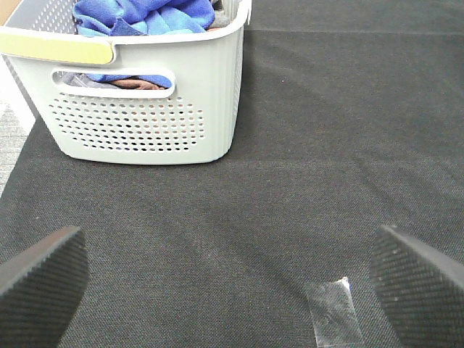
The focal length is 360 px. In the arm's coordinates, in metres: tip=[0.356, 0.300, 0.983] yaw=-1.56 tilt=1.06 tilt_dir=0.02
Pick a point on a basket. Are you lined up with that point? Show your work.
Basket: pixel (138, 117)
Where the gripper would land, going straight down: below the picture
Gap right in the picture ≈ -0.099 m
Gap up in the picture ≈ 0.234 m
Picture right, in the arm's axes = (cos(yaw), sin(yaw)) = (cos(-1.56), sin(-1.56)) = (0.011, -1.000)
Picture up, in the arm's axes = (-sin(yaw), cos(yaw)) = (1.000, 0.011)
Move = gap right × picture right + gap up × picture up = -0.099 × (0.011, -1.000) + 0.234 × (1.000, 0.011) = (0.233, 0.102) m
Goal = tip + move = (0.356, 0.300) + (0.233, 0.102) = (0.589, 0.402) m
Distance to move = √(0.233² + 0.102²) = 0.254 m
Lined up (within 0.02 m)? 0.254 ≥ 0.02, so no
